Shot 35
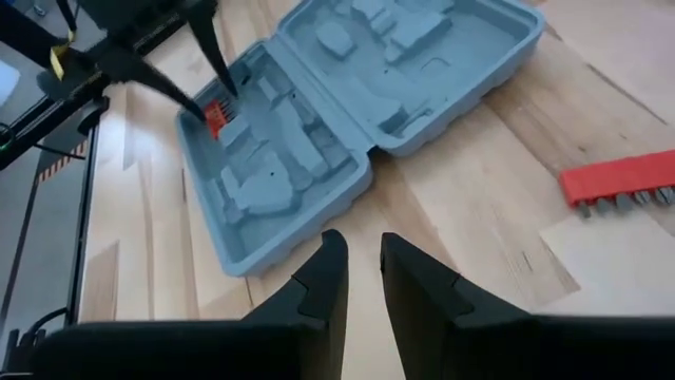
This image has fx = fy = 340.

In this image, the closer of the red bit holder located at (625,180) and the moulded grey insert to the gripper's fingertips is the red bit holder.
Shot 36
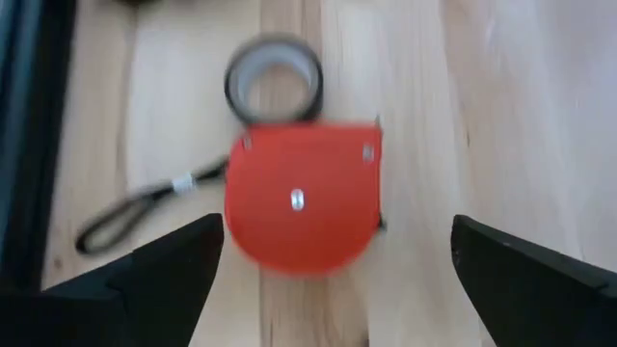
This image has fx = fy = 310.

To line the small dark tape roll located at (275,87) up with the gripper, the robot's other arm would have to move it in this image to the right.
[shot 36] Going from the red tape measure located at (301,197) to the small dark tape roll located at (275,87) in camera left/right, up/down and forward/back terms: 1.3 cm left, 4.9 cm up and 3.1 cm forward.
